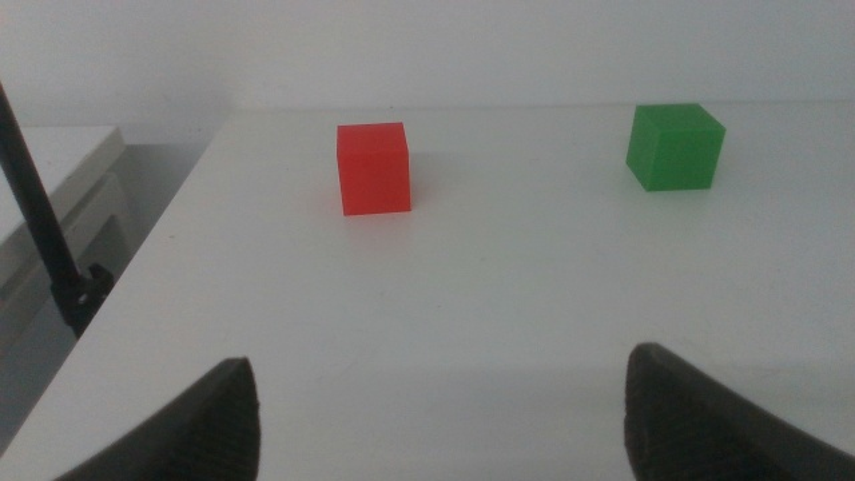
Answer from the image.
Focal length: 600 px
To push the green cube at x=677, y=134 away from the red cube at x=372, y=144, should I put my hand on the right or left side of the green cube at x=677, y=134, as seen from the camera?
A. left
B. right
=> A.
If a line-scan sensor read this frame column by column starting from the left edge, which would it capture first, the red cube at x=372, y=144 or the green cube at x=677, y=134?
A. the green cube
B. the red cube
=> B.
